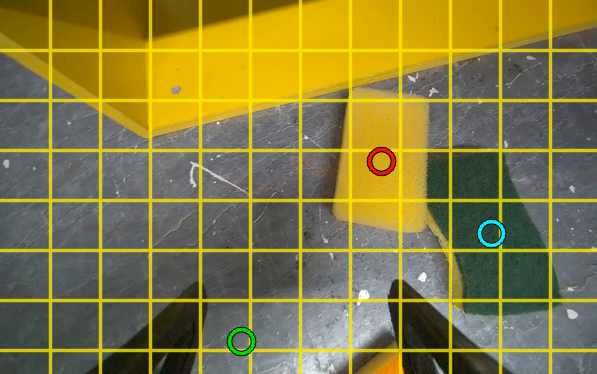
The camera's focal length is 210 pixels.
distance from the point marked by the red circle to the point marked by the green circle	178 mm
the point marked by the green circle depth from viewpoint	168 mm
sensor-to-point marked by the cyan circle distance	156 mm
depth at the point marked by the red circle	173 mm
